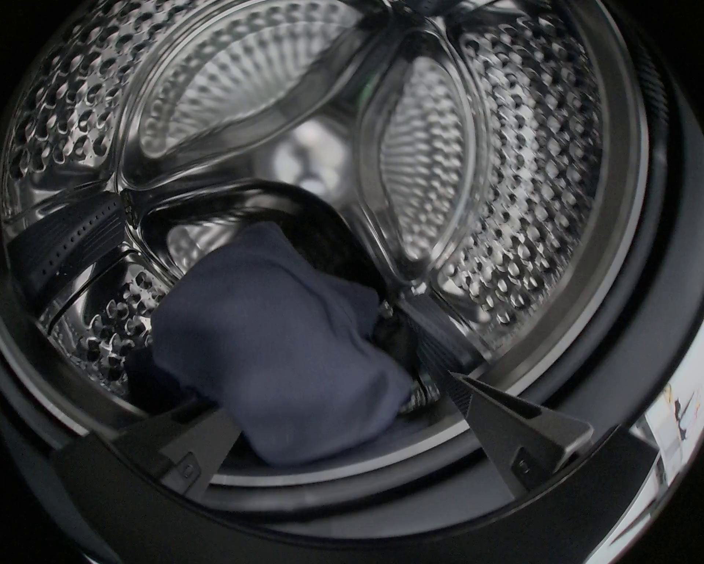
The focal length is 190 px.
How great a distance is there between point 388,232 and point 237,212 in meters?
0.178

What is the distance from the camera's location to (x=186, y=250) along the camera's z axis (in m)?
0.188

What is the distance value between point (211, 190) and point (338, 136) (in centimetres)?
14.0

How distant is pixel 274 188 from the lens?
0.174 metres

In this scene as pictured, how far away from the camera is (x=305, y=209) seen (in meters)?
0.194

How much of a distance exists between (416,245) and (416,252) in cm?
1.1

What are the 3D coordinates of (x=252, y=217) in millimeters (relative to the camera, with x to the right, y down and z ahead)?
(-109, -69, 187)

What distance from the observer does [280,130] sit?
0.457 ft

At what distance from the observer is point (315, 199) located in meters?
0.189

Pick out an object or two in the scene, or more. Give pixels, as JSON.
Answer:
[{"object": "washing machine drum", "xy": [513, 183]}, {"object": "dark blue garment", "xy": [279, 353]}]

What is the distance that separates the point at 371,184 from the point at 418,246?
123 mm

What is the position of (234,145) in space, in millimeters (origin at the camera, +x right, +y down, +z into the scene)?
(-112, -128, 139)

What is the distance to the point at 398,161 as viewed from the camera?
0.193m

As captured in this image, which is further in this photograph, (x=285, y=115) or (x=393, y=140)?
(x=393, y=140)

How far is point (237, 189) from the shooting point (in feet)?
0.540

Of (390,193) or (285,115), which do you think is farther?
(390,193)

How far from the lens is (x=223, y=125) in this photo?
0.127 meters
